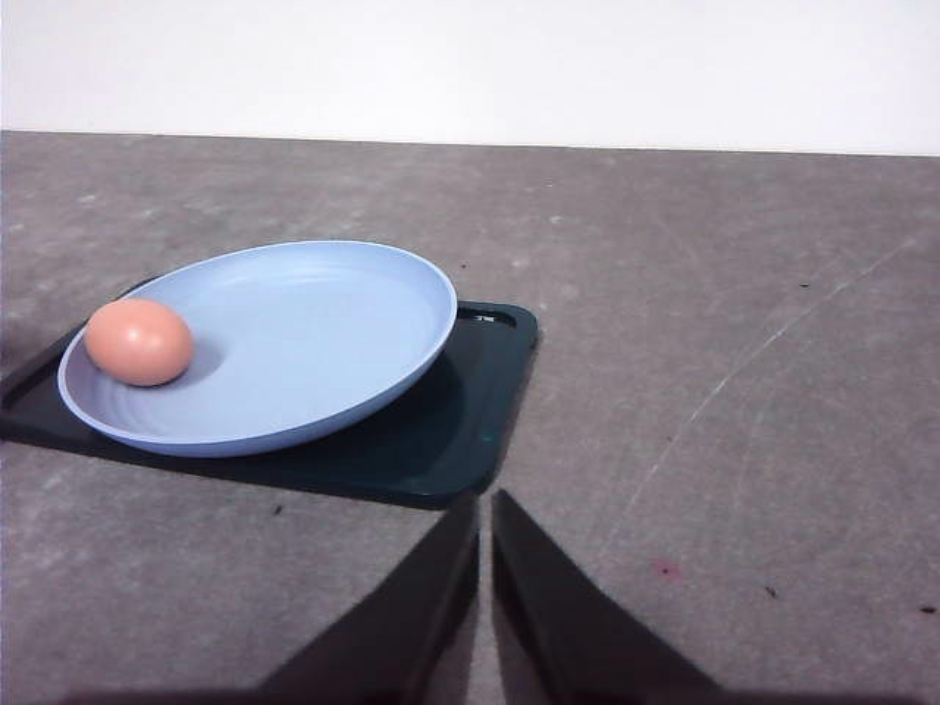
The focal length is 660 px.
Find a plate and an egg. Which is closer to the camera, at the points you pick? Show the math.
Plate: pixel (315, 334), depth ≈ 37.9 cm
Egg: pixel (138, 338), depth ≈ 32.5 cm
Comparison: 32.5 < 37.9
Answer: egg
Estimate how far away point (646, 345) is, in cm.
38.1
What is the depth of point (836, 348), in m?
0.373
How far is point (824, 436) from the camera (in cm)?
31.2
